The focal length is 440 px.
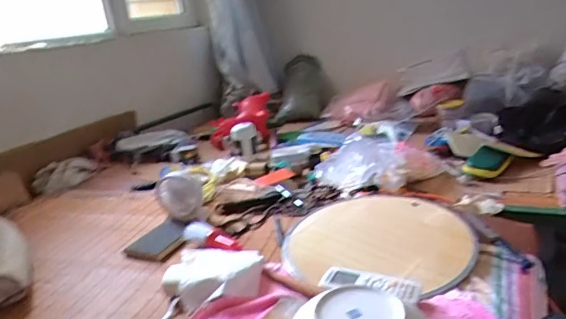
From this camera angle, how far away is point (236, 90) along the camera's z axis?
218.4 centimetres

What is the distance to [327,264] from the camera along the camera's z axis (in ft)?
2.45

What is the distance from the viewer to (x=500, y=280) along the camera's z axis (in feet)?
2.32

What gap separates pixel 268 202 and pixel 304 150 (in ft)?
1.22

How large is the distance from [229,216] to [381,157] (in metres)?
0.40

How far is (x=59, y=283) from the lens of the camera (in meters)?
0.85

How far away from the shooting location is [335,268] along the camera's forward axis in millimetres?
719

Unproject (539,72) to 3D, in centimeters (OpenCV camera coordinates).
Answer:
(94.9, -32.1, 161.7)

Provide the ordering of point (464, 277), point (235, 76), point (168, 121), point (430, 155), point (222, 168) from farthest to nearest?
point (168, 121)
point (235, 76)
point (222, 168)
point (430, 155)
point (464, 277)

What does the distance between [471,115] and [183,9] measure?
1.38m

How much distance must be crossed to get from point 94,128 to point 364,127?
39.44 inches

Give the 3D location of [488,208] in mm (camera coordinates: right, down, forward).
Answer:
(476, 113, 1012)

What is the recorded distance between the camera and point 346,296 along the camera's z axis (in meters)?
0.55

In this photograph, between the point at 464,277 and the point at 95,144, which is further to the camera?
the point at 95,144

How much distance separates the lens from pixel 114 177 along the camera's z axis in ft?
4.88

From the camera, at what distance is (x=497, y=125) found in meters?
1.46

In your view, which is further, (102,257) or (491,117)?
(491,117)

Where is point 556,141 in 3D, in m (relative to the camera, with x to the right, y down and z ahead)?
(0.816, -0.053, 1.304)

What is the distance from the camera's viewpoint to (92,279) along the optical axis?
840mm

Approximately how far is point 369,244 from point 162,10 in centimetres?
197.7

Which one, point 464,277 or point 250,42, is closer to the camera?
point 464,277

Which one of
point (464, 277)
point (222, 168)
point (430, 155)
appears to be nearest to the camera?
point (464, 277)

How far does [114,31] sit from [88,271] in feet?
4.08
